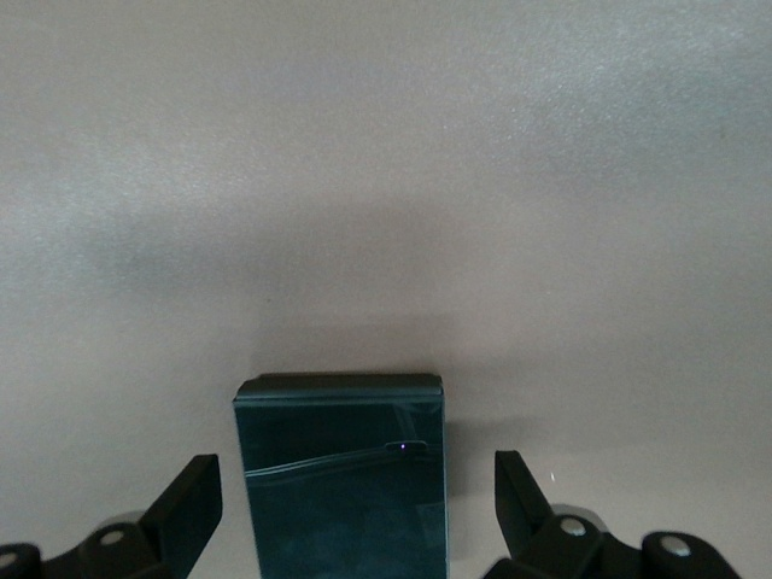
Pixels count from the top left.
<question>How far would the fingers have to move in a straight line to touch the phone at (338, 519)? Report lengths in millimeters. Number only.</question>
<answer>20</answer>
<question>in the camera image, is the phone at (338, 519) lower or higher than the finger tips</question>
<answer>lower</answer>
